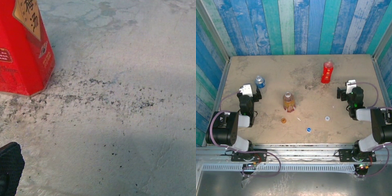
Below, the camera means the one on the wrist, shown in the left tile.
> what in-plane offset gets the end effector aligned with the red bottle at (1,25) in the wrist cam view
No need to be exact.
Left by 9 centimeters and up by 4 centimeters
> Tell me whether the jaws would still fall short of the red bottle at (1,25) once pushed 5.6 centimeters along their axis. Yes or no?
Yes
